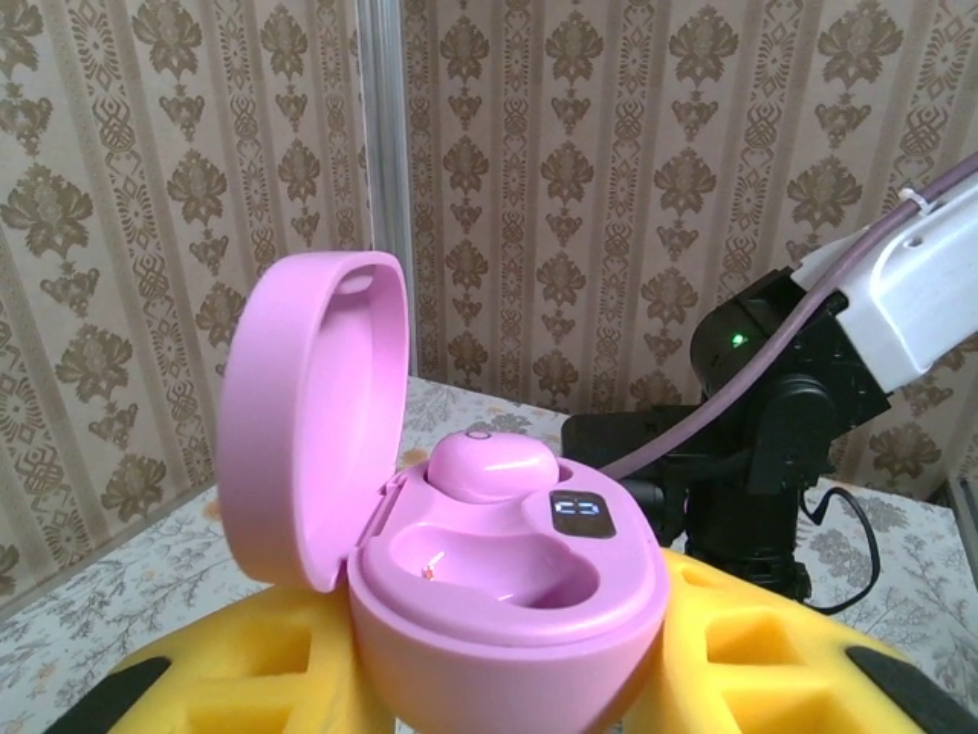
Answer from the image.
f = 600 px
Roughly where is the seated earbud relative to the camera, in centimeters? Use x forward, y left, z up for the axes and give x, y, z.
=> 9.1, 0.2, -1.5
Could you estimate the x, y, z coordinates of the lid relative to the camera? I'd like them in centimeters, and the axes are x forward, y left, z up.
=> 8.6, 2.4, -1.7
